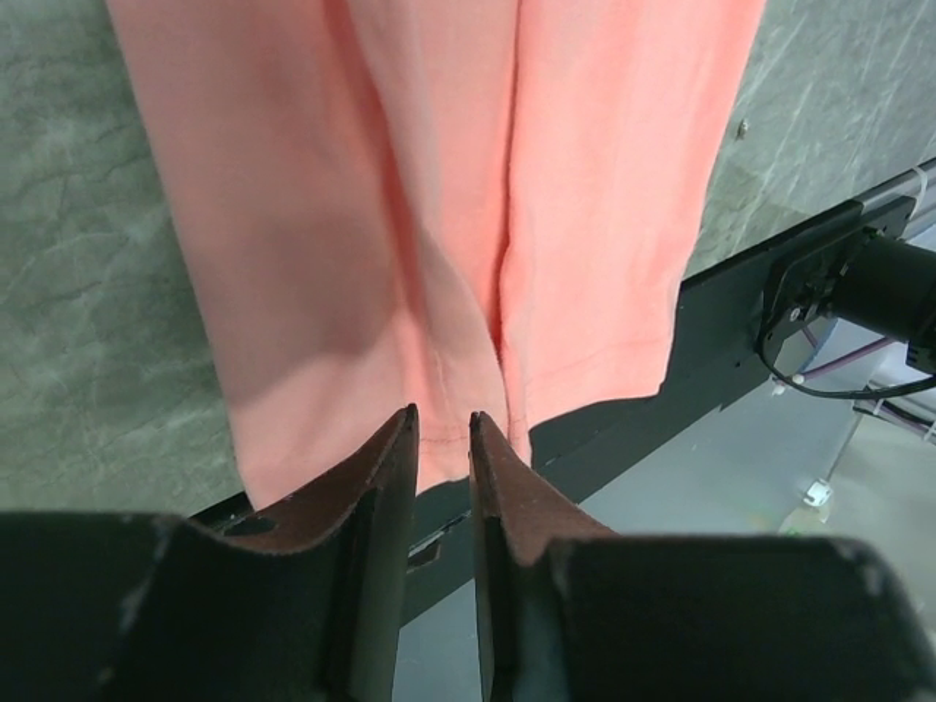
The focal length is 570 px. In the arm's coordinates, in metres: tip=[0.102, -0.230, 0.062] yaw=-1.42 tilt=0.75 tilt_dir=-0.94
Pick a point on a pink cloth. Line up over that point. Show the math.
Pink cloth: at (436, 198)
Spot straight below the gripper: (351, 346)
Error right in the picture ~ 0.030 m
Error up in the picture ~ 0.044 m
Picture right, in the arm's axes = (cos(yaw), sin(yaw)) = (cos(-1.42), sin(-1.42)) = (0.150, -0.989)
Picture up, in the arm's axes = (-sin(yaw), cos(yaw)) = (0.989, 0.150)
Move = error right * picture right + error up * picture up = 0.030 * (0.150, -0.989) + 0.044 * (0.989, 0.150) = (0.048, -0.023) m
Goal = tip + move = (0.102, -0.230) + (0.048, -0.023) = (0.150, -0.253) m
Length of the move = sqrt(0.048**2 + (-0.023)**2) = 0.053 m
Lined up to begin with (within 0.02 m)? 0.053 >= 0.02, so no
